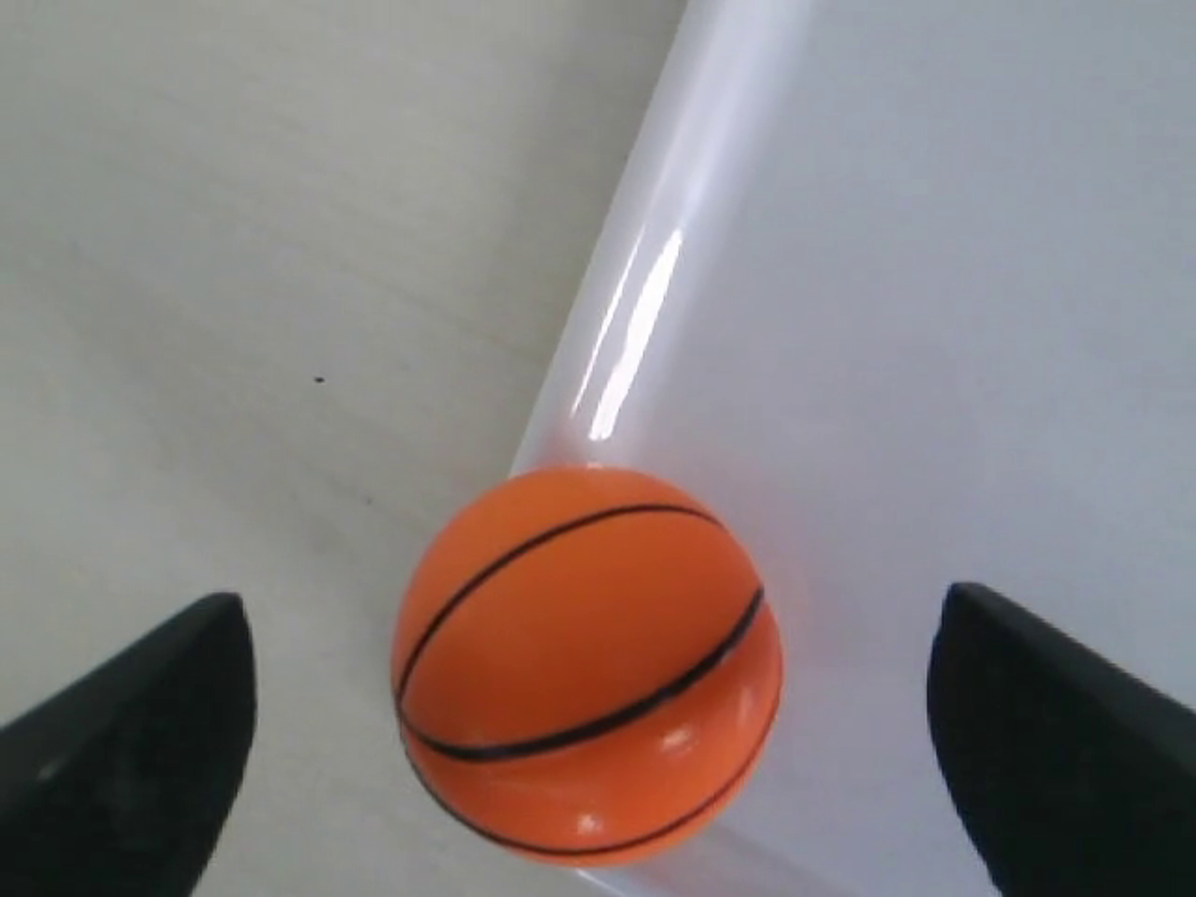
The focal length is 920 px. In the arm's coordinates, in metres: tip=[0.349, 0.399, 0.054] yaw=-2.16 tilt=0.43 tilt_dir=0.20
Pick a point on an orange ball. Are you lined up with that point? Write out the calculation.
Orange ball: at (583, 658)
Spot straight below the gripper: (591, 656)
Gap right in the picture ≈ -0.001 m
Gap up in the picture ≈ 0.001 m
Picture right, in the arm's axes = (cos(yaw), sin(yaw)) = (cos(-2.16), sin(-2.16)) = (-0.556, -0.831)
Picture up, in the arm's axes = (-sin(yaw), cos(yaw)) = (0.831, -0.556)
Move = gap right × picture right + gap up × picture up = -0.001 × (-0.556, -0.831) + 0.001 × (0.831, -0.556) = (0.001, 0.000) m
Goal = tip + move = (0.349, 0.399) + (0.001, 0.000) = (0.350, 0.399) m
Distance to move = √(0.001² + 0.000²) = 0.001 m
Lined up (within 0.02 m)? 0.001 < 0.02, so yes
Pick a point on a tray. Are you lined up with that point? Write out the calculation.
Tray: at (972, 281)
Spot straight below the gripper: (591, 656)
Gap right in the picture ≈ 0.048 m
Gap up in the picture ≈ 0.052 m
Picture right, in the arm's axes = (cos(yaw), sin(yaw)) = (cos(-2.16), sin(-2.16)) = (-0.556, -0.831)
Picture up, in the arm's axes = (-sin(yaw), cos(yaw)) = (0.831, -0.556)
Move = gap right × picture right + gap up × picture up = 0.048 × (-0.556, -0.831) + 0.052 × (0.831, -0.556) = (0.017, -0.069) m
Goal = tip + move = (0.349, 0.399) + (0.017, -0.069) = (0.366, 0.330) m
Distance to move = √(0.017² + (-0.069)²) = 0.071 m
Lined up (within 0.02 m)? 0.071 ≥ 0.02, so no
